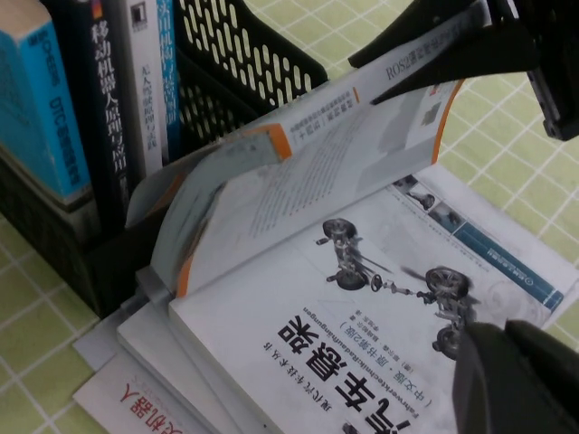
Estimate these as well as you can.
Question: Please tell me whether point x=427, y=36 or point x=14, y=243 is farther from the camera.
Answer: point x=14, y=243

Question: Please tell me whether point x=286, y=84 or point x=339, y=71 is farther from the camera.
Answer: point x=339, y=71

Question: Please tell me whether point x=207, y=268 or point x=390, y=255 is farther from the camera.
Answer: point x=390, y=255

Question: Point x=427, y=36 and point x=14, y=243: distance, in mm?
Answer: 349

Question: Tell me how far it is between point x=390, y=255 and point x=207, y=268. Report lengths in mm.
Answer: 158

